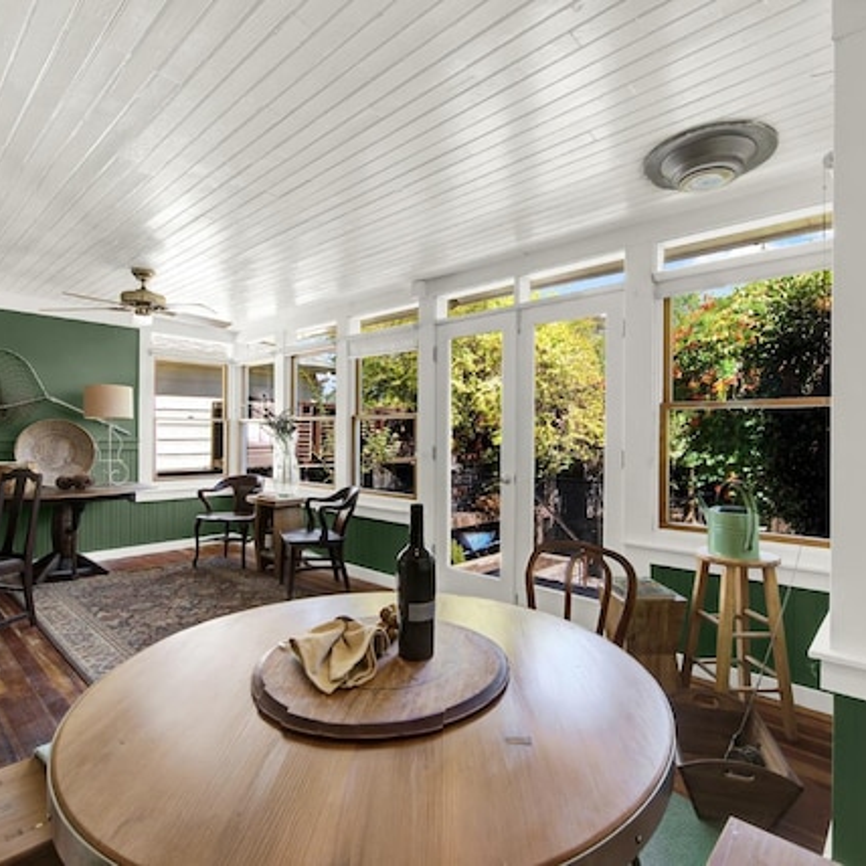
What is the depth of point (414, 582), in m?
1.219
